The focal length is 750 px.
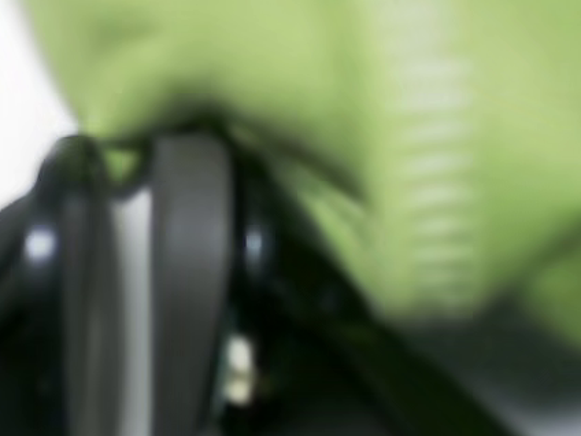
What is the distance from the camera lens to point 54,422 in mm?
92

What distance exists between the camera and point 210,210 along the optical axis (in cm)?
9.1

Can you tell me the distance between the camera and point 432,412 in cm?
7.2

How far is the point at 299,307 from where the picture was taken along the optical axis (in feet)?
0.281

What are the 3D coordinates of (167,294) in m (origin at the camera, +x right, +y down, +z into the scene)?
(-0.015, 0.009, 0.090)

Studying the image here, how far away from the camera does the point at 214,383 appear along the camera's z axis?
0.303ft

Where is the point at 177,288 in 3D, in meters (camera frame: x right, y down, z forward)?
(-0.014, 0.009, 0.090)

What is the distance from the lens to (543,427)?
134 mm

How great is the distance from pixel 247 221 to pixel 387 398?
1.20 inches

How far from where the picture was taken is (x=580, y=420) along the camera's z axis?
0.137 m

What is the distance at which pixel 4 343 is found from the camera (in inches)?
3.19

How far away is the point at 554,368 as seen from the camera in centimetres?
13.4

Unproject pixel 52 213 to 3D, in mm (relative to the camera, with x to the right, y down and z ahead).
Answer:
(-29, -1, 86)

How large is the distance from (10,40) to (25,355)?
48 mm
